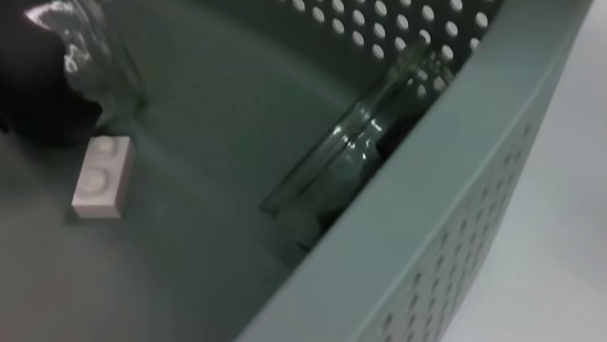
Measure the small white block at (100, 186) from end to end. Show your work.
Physical size ≈ 3.3 cm
Edge pixels: (94, 217), (112, 138)
Size in the image = sqrt((112 - 94)^2 + (217 - 138)^2) = 81 px
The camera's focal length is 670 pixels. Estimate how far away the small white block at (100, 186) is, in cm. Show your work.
Distance from the camera = focal length * physical size / size in the image = 670 * 3.3 / 81 = 27.3 cm
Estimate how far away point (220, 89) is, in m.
0.288
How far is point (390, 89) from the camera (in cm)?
20.3
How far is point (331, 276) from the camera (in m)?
0.073
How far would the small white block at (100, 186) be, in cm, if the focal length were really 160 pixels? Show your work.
Distance from the camera = focal length * physical size / size in the image = 160 * 3.3 / 81 = 6.5 cm
